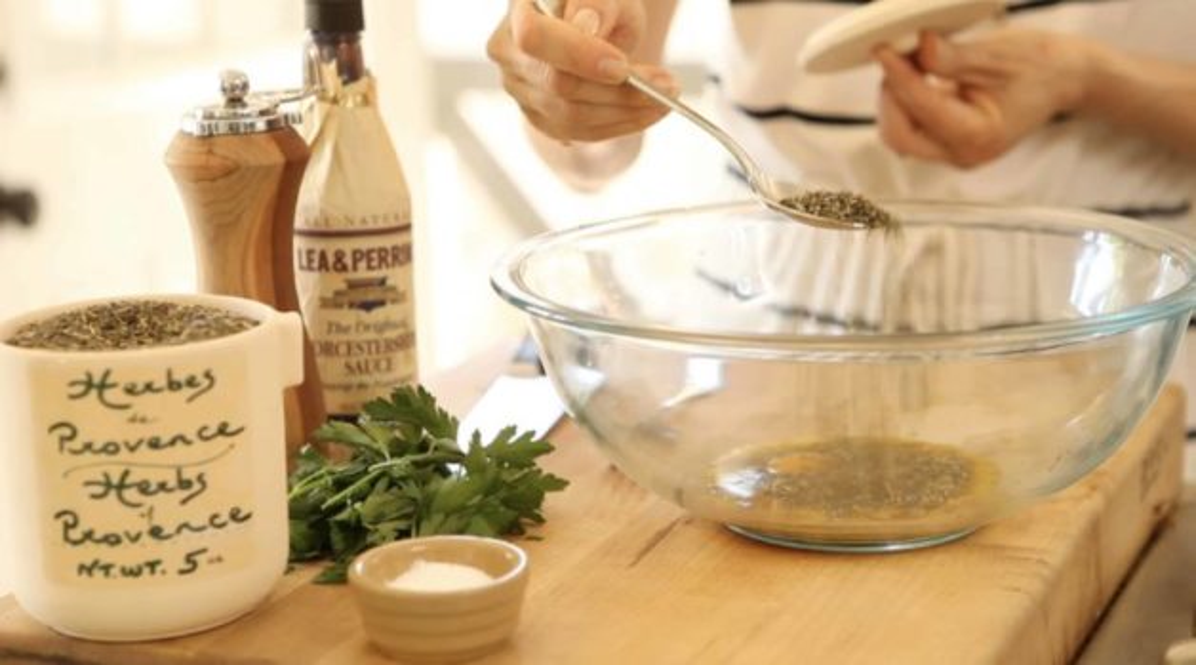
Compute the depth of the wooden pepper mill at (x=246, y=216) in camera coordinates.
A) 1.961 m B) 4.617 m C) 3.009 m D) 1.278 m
D
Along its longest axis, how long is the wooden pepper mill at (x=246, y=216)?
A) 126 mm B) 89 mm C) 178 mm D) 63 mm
C
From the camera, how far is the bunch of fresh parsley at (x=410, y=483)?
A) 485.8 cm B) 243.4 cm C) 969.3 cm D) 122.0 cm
D
